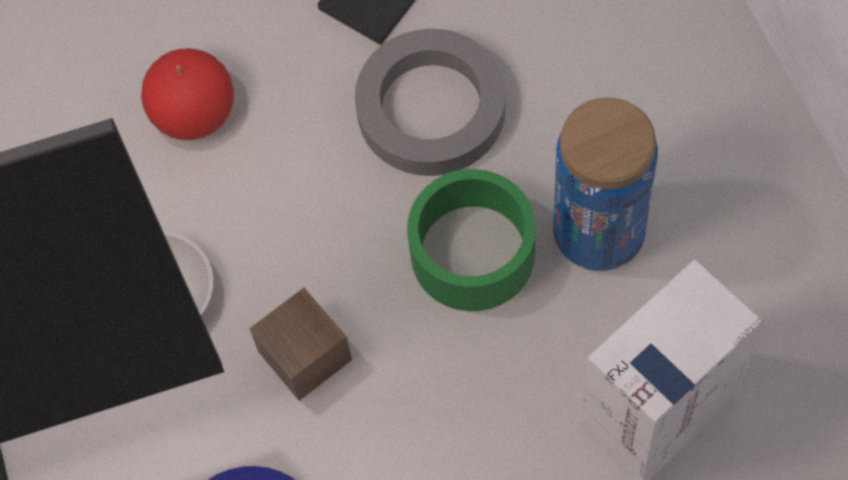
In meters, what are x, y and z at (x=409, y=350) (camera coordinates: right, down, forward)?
(-0.010, 0.080, 1.299)

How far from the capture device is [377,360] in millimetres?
1297

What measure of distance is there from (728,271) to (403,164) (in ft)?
0.828

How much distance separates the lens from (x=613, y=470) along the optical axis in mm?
1256

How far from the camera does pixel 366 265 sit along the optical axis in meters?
1.328

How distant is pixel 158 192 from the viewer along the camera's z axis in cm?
136.0

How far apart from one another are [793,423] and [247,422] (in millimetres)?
386

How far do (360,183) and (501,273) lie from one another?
0.150 m

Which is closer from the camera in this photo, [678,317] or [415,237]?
[678,317]

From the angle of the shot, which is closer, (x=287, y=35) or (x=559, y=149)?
(x=559, y=149)

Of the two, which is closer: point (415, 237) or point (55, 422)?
point (55, 422)

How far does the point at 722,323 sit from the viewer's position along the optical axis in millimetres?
1138

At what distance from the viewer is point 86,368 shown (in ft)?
3.637

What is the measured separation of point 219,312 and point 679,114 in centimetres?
37.7

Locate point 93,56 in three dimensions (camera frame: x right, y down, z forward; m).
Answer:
(-0.259, -0.144, 1.410)

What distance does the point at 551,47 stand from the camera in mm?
1394

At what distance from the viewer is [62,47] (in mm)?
1415

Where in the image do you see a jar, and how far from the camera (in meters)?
(603, 183), 1.181 meters
